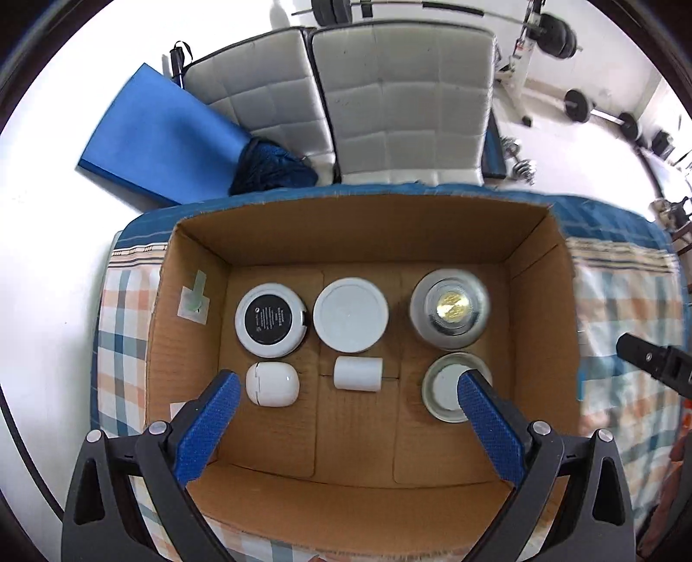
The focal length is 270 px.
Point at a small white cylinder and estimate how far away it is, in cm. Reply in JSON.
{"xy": [358, 374], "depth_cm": 22.8}
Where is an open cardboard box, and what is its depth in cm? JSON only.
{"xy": [368, 234], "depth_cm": 22.4}
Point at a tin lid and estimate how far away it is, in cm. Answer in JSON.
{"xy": [446, 389], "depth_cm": 21.2}
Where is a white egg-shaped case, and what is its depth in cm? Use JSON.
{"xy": [273, 384], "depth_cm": 23.6}
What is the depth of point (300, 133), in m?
0.654
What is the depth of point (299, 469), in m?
0.230
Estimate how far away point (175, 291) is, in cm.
21.0
